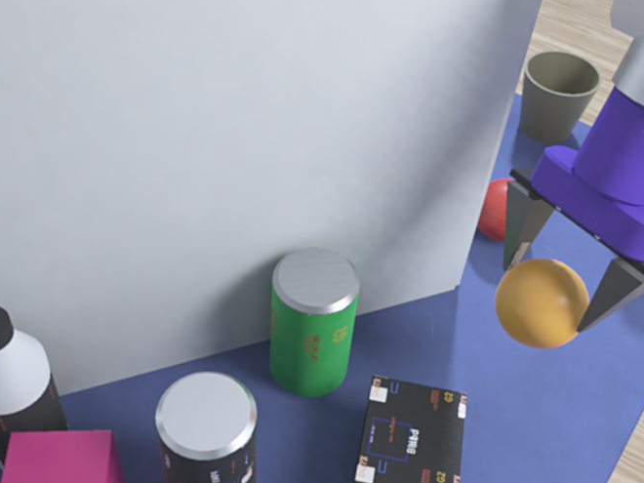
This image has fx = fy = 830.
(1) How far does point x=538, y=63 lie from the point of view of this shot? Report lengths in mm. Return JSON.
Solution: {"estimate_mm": 931}
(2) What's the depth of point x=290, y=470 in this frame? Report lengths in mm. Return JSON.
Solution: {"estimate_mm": 648}
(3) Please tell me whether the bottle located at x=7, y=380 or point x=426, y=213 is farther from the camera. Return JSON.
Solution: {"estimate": "point x=426, y=213"}
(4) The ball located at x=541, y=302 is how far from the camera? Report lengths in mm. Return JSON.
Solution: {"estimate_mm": 579}
